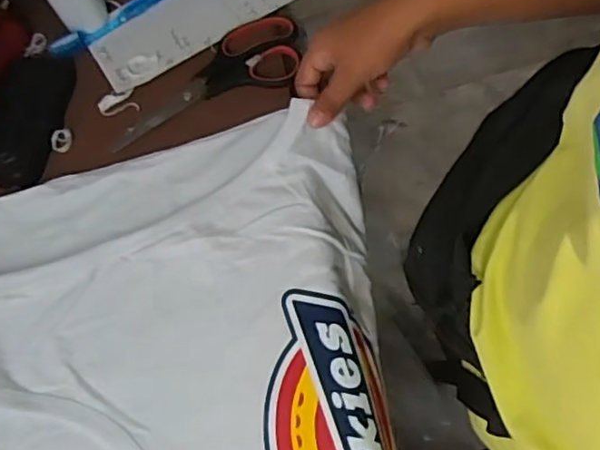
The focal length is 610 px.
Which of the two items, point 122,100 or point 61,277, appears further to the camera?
point 122,100

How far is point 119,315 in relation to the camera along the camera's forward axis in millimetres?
465

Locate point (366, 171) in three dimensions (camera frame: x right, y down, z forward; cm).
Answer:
(14.8, -11.9, 135.9)

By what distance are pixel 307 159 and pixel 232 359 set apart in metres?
0.165

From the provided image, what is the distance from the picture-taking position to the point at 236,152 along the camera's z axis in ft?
1.638

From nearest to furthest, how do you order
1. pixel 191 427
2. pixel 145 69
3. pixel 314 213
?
pixel 191 427 → pixel 314 213 → pixel 145 69

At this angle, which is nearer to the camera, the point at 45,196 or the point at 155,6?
the point at 45,196

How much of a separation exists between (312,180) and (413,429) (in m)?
0.510

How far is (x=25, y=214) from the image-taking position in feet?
1.617

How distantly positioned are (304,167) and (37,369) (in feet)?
0.805

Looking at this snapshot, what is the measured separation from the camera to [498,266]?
34.1cm

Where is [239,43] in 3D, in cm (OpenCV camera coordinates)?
(-5.2, -15.6, 53.0)

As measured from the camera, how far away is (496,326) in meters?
0.331

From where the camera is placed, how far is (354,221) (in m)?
0.514

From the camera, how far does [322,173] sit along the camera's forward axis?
49.8cm

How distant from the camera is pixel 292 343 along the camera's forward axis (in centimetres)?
44.9

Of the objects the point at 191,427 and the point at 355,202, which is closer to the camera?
the point at 191,427

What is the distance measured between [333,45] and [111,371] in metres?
0.285

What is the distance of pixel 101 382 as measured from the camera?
45.0cm

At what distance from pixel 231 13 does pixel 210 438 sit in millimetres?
355

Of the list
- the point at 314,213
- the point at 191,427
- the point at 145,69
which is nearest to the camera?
the point at 191,427

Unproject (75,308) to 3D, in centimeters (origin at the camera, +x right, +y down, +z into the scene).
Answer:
(-16.5, 6.1, 46.9)

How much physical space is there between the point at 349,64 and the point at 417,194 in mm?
954
